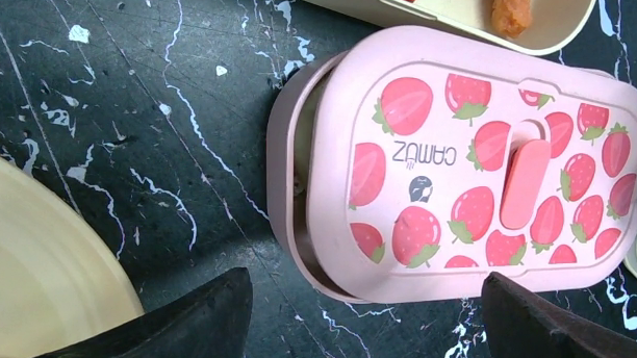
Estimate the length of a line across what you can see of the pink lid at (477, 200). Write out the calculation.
Actual size ≈ 10.0 cm
Edge pixels: (467, 295), (495, 47)
Apparent size = √((495 − 467)² + (295 − 47)²) = 250 px
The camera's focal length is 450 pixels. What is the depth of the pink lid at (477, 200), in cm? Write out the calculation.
Depth = focal length × actual size / apparent size = 450 × 10.0 / 250 = 18.0 cm
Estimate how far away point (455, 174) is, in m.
0.17
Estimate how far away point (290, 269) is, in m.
0.21
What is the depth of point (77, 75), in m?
0.16
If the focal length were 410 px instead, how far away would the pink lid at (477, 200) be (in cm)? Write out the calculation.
Depth = focal length × actual size / apparent size = 410 × 10.0 / 250 = 16.4 cm
